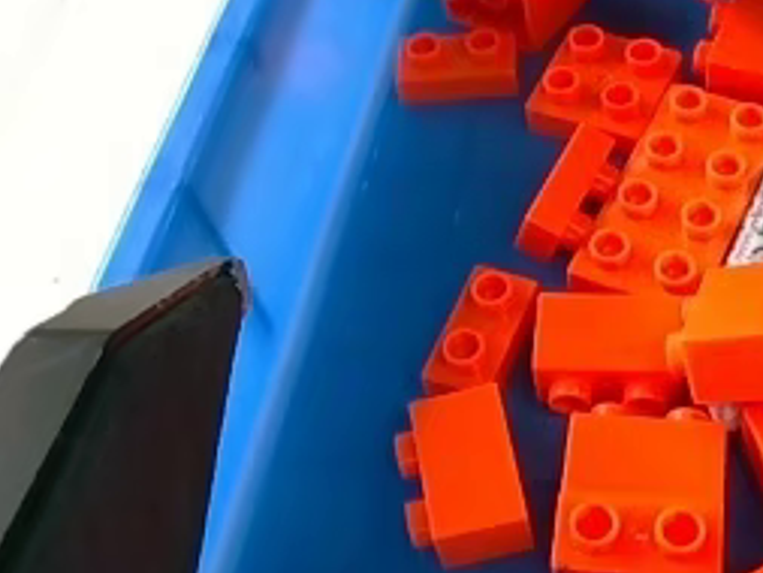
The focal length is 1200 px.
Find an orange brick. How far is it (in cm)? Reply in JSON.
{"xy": [478, 345], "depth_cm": 24.0}
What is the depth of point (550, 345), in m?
0.232
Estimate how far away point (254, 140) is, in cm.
23.5
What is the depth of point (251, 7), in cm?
23.6
